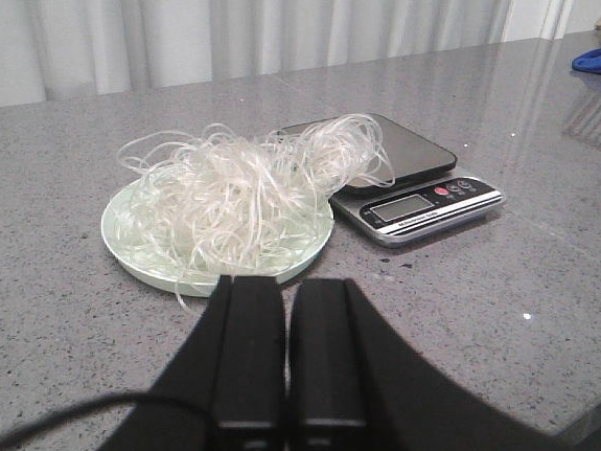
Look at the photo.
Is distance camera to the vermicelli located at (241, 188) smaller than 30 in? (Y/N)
Y.
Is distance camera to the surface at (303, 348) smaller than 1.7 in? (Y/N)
N.
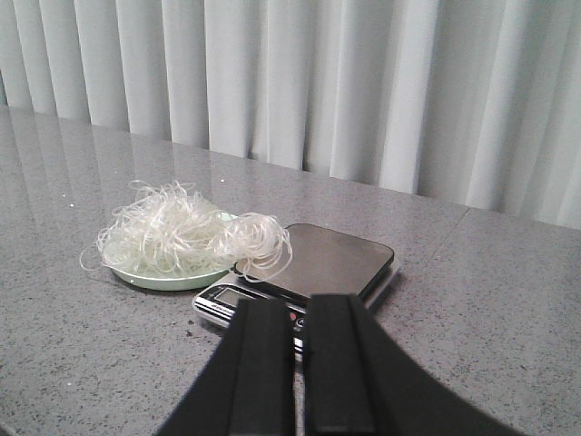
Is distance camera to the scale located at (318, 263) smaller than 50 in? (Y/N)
Y.
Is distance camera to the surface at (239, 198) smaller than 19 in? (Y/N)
N.
